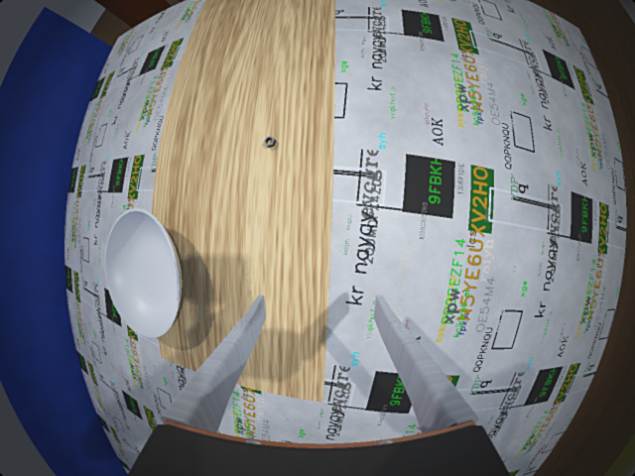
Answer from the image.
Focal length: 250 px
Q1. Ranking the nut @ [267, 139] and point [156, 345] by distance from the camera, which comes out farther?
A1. Point [156, 345] is further away.

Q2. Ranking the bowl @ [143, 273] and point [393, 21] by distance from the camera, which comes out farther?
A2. The bowl @ [143, 273] is further away.

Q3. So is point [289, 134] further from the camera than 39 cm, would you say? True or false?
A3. false

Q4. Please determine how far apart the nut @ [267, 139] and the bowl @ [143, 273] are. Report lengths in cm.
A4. Around 21 cm.

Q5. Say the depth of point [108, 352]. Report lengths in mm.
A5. I'd estimate 270 mm.

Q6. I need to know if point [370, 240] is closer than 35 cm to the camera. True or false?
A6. true

